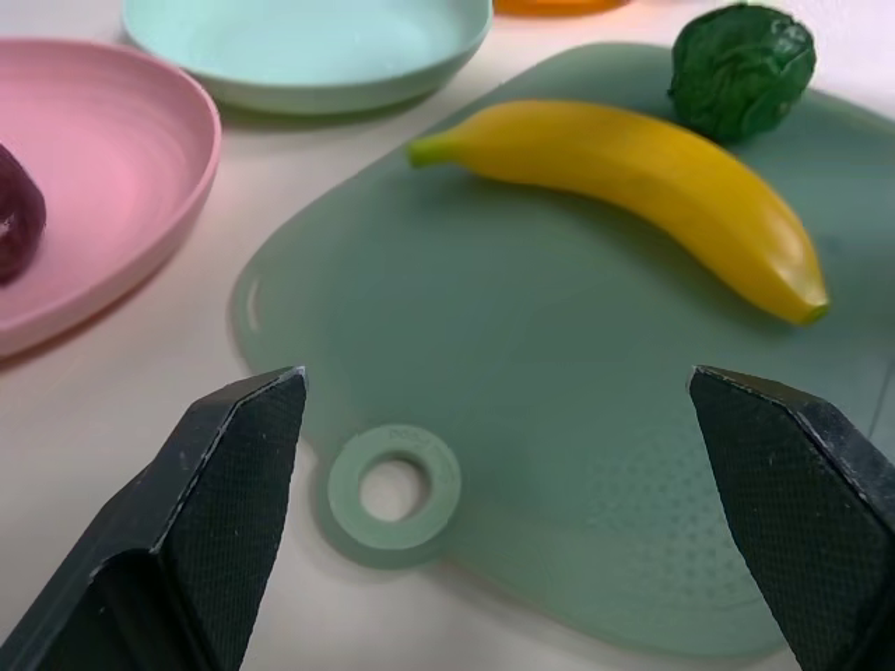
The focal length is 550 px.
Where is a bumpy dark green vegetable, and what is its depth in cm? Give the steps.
Pixel: (743, 66)
Edge pixels: (676, 40), (797, 100)
Span in pixels = √((797 − 676)² + (100 − 40)²) = 135 px
Real span ≈ 5.9 cm
Depth = focal length × real span / span in pixels = 550 × 5.9 / 135 = 24.0 cm
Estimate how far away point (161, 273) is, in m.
0.20
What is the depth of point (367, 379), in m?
0.17
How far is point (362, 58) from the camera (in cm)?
30.2
